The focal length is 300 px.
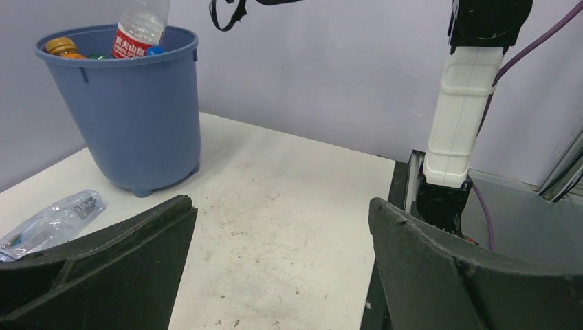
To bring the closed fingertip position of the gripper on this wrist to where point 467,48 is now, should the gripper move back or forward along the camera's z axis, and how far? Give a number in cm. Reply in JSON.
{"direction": "forward", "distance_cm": 18.4}

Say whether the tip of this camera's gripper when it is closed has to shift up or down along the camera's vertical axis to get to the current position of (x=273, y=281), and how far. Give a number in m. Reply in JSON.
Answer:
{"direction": "down", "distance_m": 0.155}

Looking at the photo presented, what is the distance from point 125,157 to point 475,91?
0.535 metres

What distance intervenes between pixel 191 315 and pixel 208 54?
0.696 m

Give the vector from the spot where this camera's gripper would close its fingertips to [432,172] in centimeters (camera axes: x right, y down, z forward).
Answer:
(21.1, -1.1, 27.7)

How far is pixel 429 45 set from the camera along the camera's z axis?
2.071 ft

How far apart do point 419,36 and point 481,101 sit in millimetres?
340

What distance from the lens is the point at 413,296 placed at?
94mm

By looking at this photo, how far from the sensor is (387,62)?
681 millimetres

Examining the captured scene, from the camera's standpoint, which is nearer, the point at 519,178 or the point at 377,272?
the point at 377,272

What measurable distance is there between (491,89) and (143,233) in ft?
1.307

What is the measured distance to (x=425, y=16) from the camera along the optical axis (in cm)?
60.7

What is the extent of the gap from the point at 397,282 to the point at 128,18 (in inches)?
21.11

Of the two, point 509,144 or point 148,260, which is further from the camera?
point 509,144

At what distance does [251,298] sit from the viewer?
43.0 cm

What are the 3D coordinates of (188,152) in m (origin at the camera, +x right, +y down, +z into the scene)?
(-0.202, -0.033, 0.590)

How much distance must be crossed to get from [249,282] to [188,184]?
0.269m

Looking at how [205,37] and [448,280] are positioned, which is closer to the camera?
[448,280]

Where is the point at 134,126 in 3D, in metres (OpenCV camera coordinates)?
(-0.252, -0.068, 0.479)

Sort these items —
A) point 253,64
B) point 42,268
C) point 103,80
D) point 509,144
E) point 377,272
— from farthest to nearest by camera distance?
point 253,64 → point 509,144 → point 377,272 → point 103,80 → point 42,268

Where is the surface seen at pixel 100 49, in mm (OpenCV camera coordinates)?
(-367, -231, 569)

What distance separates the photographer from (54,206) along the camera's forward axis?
49.6cm

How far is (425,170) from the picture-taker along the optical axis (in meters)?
0.435

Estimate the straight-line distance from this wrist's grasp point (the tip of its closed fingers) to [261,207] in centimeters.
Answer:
43.9

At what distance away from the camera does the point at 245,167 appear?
68.4 centimetres

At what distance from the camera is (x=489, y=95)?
35.8 centimetres

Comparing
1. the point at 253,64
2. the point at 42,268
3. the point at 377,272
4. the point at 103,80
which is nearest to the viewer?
the point at 42,268
